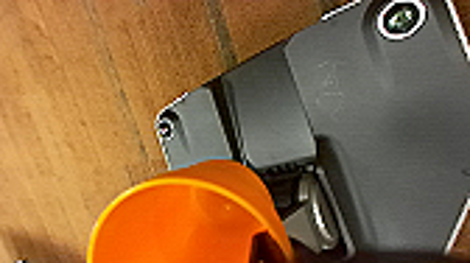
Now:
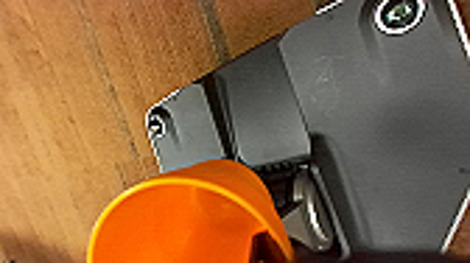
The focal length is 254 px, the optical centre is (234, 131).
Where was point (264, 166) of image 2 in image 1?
[270, 168]
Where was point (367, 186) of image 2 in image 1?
[372, 186]
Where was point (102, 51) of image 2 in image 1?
[113, 56]
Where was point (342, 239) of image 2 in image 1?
[348, 239]
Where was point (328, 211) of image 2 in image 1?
[334, 211]
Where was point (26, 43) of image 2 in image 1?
[40, 48]
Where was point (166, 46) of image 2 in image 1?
[174, 50]
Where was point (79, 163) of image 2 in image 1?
[90, 165]
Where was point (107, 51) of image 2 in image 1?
[118, 56]
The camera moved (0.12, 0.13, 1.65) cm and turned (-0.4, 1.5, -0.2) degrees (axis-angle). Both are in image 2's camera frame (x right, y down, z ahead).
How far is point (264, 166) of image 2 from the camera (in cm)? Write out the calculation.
Match in image 1: (270, 168)
Lens distortion: small
Without the rotation = (270, 168) rotated by (0.4, -1.5, 0.2) degrees = (263, 166)
Parallax in x = 263 - 264 = -1 px, too small to triangulate
Estimated depth ~ 54.7 cm
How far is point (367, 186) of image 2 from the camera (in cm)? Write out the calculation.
Match in image 1: (372, 186)
Lens distortion: small
Without the rotation = (372, 186) rotated by (0.4, -1.5, 0.2) degrees = (363, 184)
Parallax in x = 363 - 367 = -4 px, too small to triangulate
Estimated depth ~ 40.3 cm
